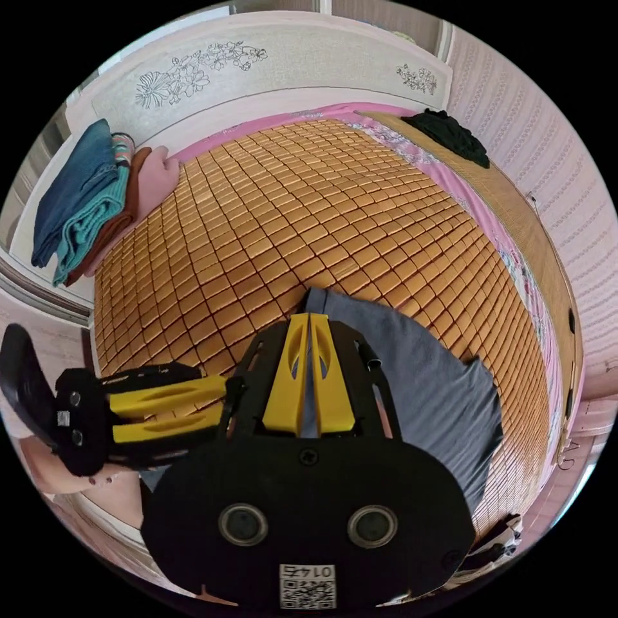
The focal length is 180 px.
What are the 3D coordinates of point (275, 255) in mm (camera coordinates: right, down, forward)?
(-43, -82, 236)

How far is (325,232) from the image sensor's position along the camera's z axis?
24.7 centimetres

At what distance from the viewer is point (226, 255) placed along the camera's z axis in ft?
0.773

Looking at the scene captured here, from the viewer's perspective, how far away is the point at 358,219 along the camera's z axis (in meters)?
0.255

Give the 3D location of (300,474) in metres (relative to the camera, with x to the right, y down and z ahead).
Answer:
(-0.002, 0.045, 0.040)

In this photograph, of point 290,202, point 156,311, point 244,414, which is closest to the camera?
point 244,414

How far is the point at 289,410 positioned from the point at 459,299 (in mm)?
303

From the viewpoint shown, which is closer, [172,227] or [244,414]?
[244,414]

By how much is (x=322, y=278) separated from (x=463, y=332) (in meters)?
0.227

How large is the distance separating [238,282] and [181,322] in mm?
94

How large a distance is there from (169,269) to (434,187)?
1.901ft

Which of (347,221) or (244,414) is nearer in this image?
(244,414)

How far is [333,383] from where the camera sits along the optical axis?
0.072 metres

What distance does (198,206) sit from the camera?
0.879 feet

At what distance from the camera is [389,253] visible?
0.784ft

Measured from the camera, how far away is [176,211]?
0.267 metres

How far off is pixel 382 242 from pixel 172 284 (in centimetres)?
31.9

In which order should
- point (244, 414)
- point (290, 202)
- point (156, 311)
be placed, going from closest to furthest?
point (244, 414)
point (156, 311)
point (290, 202)

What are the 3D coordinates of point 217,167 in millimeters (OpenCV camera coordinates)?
(-209, -347, 305)

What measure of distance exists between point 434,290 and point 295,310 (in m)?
0.205

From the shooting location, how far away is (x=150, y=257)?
0.239 meters

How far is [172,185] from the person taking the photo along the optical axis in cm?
28.3
